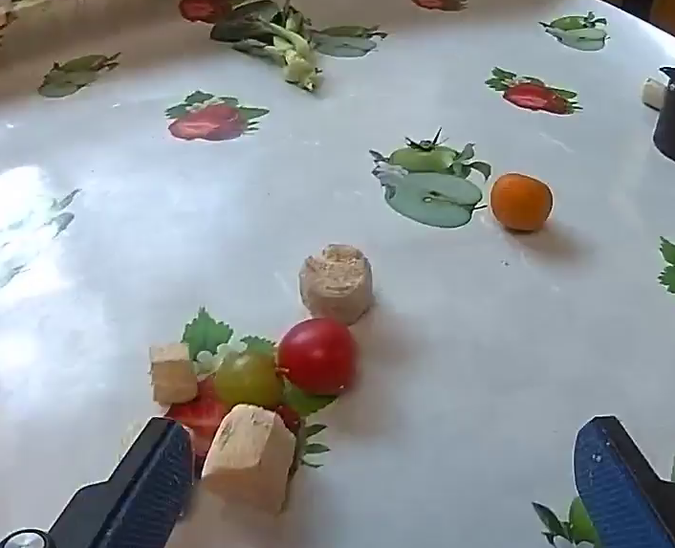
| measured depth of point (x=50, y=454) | 22 cm |
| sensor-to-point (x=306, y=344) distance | 24 cm |
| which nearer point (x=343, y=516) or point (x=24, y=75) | point (x=343, y=516) |
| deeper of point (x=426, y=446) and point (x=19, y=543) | point (x=426, y=446) |
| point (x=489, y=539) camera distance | 20 cm |
